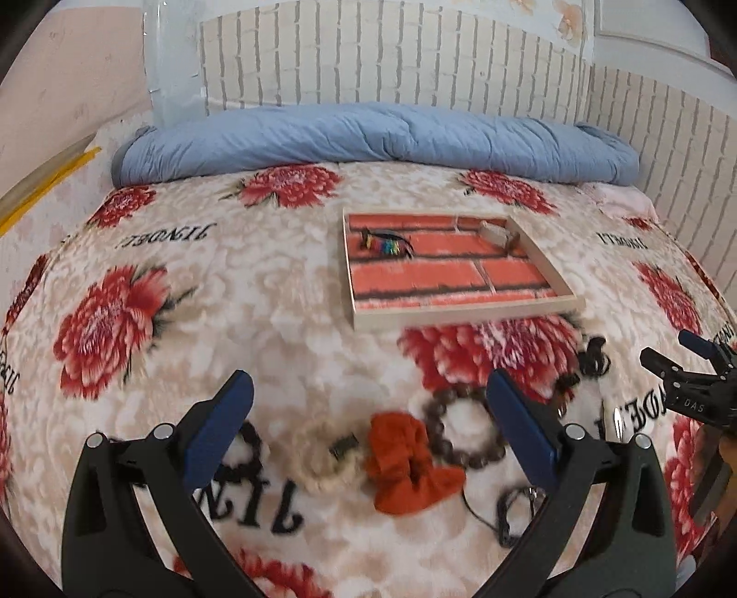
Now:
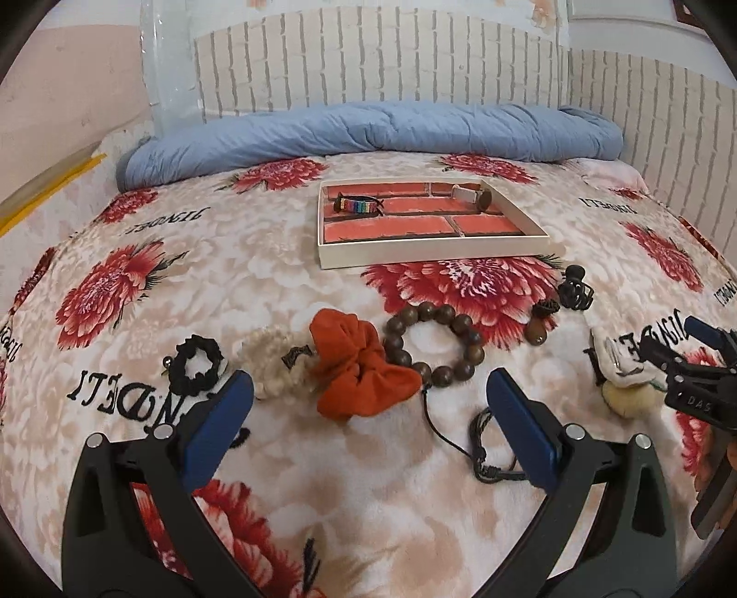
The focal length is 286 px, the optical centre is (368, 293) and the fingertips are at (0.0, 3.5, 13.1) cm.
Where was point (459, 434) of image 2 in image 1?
[488, 510]
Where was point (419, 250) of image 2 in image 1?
[456, 316]
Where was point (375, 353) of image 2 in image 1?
[426, 457]
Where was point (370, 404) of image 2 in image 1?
[421, 504]
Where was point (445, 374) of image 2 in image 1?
[481, 460]
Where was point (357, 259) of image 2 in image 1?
[392, 323]
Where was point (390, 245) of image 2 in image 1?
[429, 312]
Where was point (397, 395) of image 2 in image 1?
[444, 494]
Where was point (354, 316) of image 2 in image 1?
[407, 418]
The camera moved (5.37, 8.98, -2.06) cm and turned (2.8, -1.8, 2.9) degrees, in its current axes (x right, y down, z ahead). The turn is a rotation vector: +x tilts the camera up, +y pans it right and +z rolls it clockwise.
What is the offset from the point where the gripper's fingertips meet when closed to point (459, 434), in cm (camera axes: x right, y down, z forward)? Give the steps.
Match in image 1: (488, 510)
Lens distortion: too large to triangulate
Depth ≈ 18.9 cm
Right of the camera ≈ 6.9 cm
Down from the camera ≈ 10.7 cm
Offset = (right, down, depth) − fingertips = (6.9, 10.7, 18.9) − (0.0, 3.5, 13.1) = (6.9, 7.2, 5.8) cm
Between the fingers? no
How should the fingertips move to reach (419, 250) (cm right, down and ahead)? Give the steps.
Match in image 1: (456, 316)
Lens distortion: small
With the camera's turn undone = (456, 316) rotated by (-2.8, 1.8, -2.9) degrees = (468, 326)
Parallax in y = 326 − 250 = 76 px
Pixels from centre = 326 − 293 = 33 px
Depth = (focal length × move down − pixels from centre × move ahead) / parallax = (286 × 8.98 − 33 × (-2.06)) / 76 = (2568.28 − (-67.98)) / 76 = 2636.26 / 76 = 34.7 cm
Right of the camera = (x − centre x) × depth / focal length = (419 − 368) × 34.7 / 286 = 6.2 cm
Down from the camera = (y − centre y) × depth / focal length = (250 − 293) × 34.7 / 286 = -5.2 cm
Offset = (right, down, depth) − fingertips = (6.2, -5.2, 34.7) − (0.0, 3.5, 13.1) = (6.2, -8.7, 21.6) cm
Between the fingers? no
